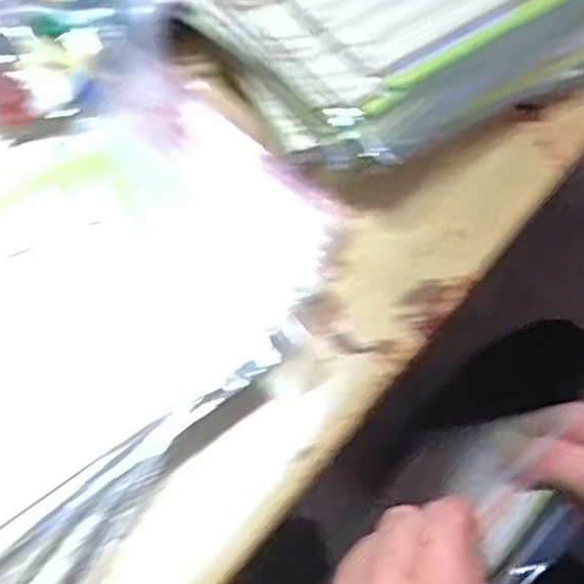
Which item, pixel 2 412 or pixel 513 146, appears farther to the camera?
pixel 513 146

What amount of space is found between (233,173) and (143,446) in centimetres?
14.0

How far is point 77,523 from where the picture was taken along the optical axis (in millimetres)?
287

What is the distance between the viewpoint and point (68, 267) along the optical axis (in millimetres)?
328

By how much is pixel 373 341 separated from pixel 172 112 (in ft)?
0.538

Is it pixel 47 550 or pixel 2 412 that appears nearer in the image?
pixel 47 550

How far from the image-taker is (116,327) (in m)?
0.329

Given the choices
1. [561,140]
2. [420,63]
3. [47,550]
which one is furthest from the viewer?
[561,140]

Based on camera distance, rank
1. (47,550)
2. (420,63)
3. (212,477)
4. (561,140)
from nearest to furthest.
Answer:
(47,550) < (212,477) < (420,63) < (561,140)

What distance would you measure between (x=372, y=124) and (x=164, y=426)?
170 mm

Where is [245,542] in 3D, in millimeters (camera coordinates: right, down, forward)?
(-19, 102, 300)

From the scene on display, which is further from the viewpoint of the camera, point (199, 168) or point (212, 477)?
point (199, 168)

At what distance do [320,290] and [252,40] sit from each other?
0.457 feet

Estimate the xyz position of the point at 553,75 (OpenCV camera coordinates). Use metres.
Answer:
(0.151, -0.125, 0.394)

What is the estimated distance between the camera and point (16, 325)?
0.322m

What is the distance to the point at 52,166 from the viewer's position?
13.62 inches

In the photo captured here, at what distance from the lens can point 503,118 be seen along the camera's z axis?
389mm

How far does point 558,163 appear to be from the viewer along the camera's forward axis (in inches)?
14.82

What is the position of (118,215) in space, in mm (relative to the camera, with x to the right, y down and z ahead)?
(-81, -36, 335)

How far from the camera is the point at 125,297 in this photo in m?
0.331

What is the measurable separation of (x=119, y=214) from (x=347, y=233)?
0.111 metres

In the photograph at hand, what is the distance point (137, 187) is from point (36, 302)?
70 millimetres

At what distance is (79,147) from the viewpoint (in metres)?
0.354
